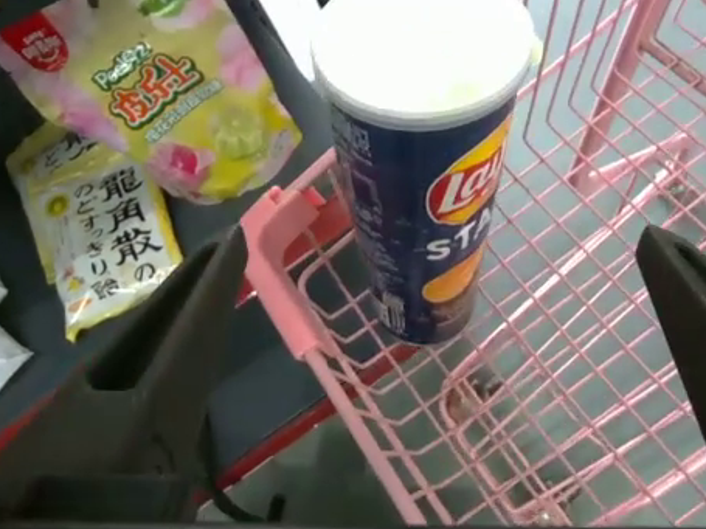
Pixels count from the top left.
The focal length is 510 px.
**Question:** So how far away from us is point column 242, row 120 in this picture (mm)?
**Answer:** 465

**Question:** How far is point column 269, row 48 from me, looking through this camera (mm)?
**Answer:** 592

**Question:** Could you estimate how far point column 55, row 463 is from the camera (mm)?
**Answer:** 69

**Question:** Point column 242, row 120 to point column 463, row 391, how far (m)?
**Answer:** 0.535

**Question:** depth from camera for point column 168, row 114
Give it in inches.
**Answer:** 17.5

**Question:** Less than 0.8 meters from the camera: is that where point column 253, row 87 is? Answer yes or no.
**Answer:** Yes

